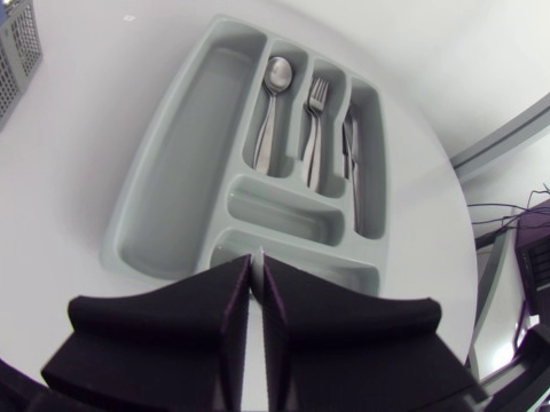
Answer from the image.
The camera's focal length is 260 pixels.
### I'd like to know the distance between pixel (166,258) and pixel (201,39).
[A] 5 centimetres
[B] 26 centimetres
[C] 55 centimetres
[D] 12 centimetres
B

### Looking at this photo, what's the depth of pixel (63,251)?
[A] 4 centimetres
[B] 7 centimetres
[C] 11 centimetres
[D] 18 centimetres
D

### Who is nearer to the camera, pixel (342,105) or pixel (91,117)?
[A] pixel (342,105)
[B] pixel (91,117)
B

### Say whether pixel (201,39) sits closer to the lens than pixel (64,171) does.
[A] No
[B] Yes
A

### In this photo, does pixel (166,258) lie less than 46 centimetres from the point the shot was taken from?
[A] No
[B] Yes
B

